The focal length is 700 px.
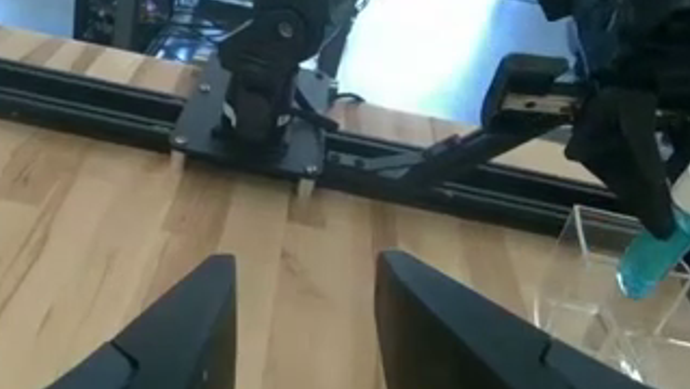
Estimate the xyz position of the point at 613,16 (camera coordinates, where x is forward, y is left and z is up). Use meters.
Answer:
(0.427, -0.155, 0.105)

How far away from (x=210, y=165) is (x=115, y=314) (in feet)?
0.63

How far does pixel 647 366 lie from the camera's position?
499 millimetres

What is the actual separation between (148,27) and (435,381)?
2.24 metres

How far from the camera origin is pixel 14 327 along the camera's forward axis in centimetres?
38.5

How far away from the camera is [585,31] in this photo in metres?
0.45

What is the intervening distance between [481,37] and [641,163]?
3.44 meters

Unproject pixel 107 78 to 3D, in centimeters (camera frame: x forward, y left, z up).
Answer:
(66.5, 23.5, 11.4)

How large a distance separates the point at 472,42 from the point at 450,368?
145.16 inches

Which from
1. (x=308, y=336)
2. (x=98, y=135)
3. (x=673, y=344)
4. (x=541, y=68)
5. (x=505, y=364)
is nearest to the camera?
(x=505, y=364)

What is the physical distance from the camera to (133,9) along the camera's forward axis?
6.077 feet

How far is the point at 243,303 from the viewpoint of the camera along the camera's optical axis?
17.73 inches

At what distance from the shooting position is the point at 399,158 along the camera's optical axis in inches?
23.45

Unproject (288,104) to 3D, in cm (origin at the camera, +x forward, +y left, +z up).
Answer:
(56.9, 4.7, 7.3)

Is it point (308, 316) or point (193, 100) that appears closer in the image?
point (308, 316)

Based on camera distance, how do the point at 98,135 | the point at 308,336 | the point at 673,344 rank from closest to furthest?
1. the point at 308,336
2. the point at 673,344
3. the point at 98,135

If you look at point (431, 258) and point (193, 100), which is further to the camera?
point (193, 100)

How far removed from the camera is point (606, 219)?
1.907ft

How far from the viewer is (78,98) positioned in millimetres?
602

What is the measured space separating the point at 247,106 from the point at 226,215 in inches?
3.66

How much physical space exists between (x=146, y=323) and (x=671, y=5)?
1.241 ft

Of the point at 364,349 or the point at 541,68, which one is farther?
the point at 364,349

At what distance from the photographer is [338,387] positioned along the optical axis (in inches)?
16.31
